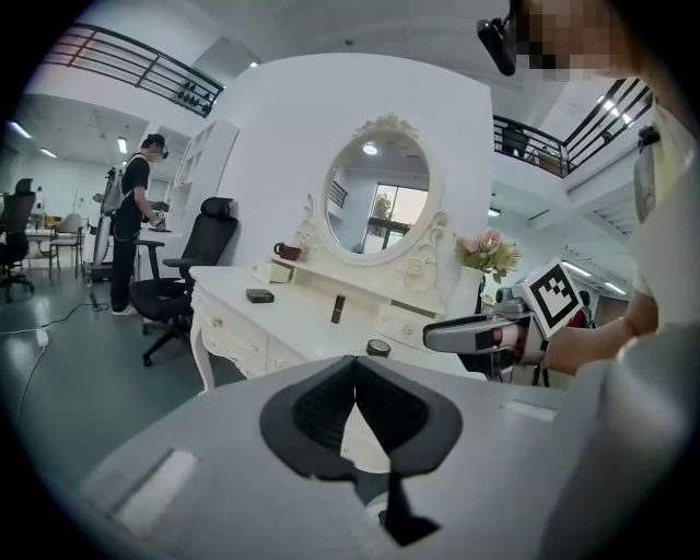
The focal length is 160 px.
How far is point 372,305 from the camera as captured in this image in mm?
642

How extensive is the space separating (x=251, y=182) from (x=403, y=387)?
139.7cm

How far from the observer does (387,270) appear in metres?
0.628

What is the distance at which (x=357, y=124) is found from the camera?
0.666 m

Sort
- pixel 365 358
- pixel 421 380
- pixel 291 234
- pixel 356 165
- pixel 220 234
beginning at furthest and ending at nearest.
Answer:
pixel 220 234
pixel 291 234
pixel 356 165
pixel 365 358
pixel 421 380

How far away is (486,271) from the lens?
41.7cm

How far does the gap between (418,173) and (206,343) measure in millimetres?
1044

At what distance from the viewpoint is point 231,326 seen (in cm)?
38.7

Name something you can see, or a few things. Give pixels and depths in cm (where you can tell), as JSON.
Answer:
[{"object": "mug", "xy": [288, 251], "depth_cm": 66.8}, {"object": "standing person", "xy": [128, 230]}, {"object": "oval mirror", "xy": [377, 190]}]

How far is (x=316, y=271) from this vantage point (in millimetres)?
615

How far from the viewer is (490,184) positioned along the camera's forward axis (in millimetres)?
500

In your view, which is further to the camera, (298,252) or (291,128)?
(291,128)

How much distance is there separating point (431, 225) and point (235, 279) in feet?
2.407

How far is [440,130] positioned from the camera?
533 mm

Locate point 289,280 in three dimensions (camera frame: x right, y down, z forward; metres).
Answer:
(-0.268, 0.023, 0.673)

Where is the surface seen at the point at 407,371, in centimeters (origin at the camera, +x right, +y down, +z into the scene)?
(3.1, 5.4, 8.3)

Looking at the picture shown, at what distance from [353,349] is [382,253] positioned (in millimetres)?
398

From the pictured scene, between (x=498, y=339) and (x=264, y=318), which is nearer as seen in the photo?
(x=498, y=339)
